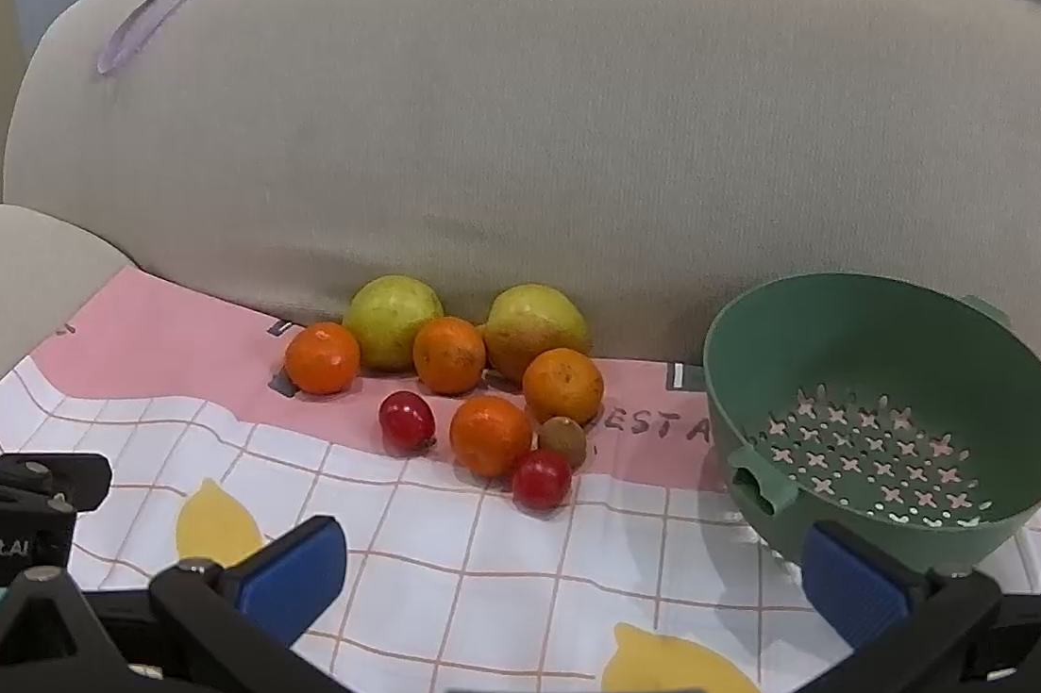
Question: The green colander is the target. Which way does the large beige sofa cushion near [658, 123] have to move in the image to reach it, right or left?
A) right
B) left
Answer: A) right

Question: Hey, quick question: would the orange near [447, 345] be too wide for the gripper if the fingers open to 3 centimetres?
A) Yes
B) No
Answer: A) Yes

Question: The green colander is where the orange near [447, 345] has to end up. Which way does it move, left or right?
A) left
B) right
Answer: B) right

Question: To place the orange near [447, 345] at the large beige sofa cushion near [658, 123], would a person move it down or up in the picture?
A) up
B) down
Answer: A) up

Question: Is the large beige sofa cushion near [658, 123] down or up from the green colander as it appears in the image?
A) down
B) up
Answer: B) up

